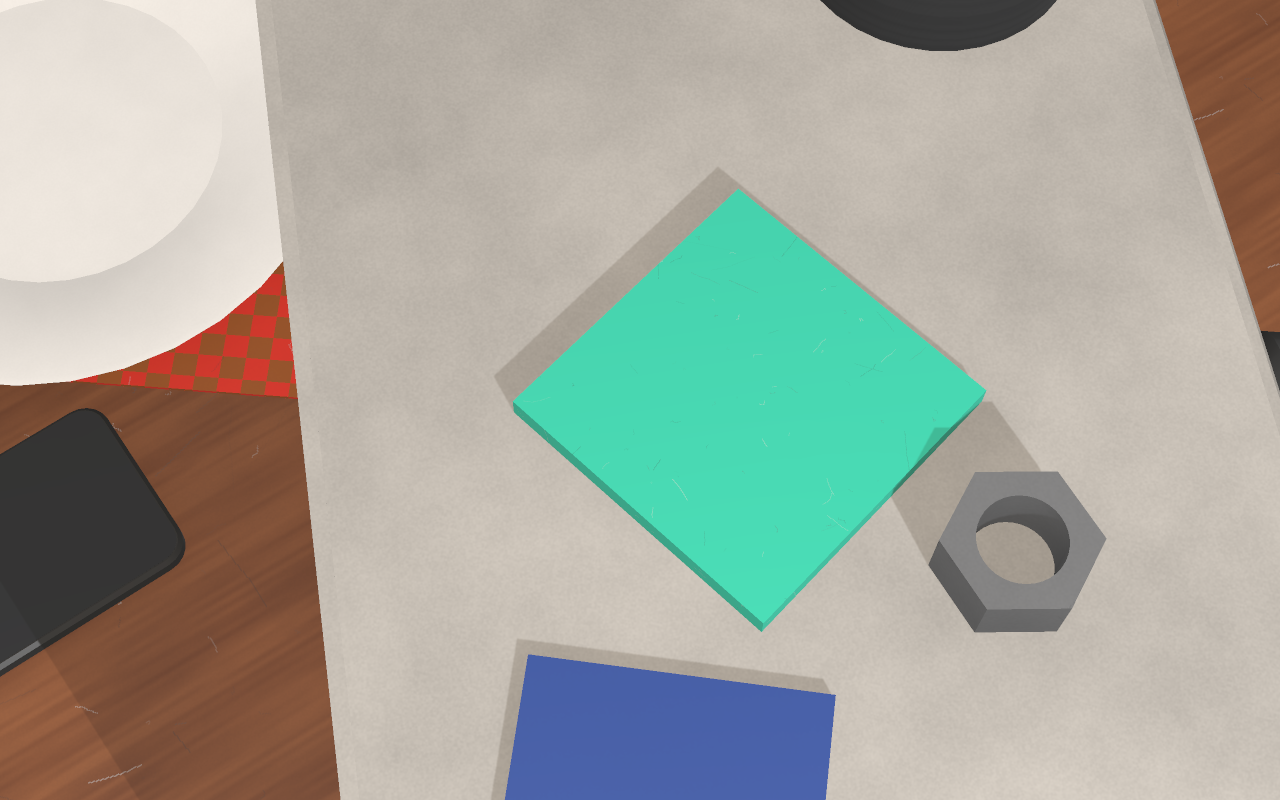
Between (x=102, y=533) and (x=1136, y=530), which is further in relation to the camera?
(x=102, y=533)

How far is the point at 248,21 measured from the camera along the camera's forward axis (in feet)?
2.68

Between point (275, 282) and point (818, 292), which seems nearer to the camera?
point (818, 292)

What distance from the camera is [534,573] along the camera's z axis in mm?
461

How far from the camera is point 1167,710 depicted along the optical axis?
1.477ft

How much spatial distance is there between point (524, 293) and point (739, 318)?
0.05 meters

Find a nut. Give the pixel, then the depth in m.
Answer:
[1034, 511], 0.458 m

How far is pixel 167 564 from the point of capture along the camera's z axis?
731 millimetres

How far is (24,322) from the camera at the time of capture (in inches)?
30.06

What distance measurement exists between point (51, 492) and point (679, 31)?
13.35 inches

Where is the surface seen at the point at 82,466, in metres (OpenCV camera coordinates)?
(-0.204, 0.024, 0.745)

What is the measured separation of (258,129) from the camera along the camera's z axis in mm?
800

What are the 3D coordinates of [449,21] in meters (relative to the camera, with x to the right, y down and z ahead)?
(-0.049, -0.097, 0.521)

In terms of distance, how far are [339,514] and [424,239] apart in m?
0.07

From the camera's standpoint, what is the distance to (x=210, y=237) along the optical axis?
780 millimetres

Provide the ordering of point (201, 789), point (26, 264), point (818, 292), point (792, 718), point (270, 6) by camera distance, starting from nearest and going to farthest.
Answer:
1. point (792, 718)
2. point (818, 292)
3. point (270, 6)
4. point (201, 789)
5. point (26, 264)

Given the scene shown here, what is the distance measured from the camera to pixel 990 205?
1.644 feet

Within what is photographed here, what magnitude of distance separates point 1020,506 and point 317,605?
0.34 metres
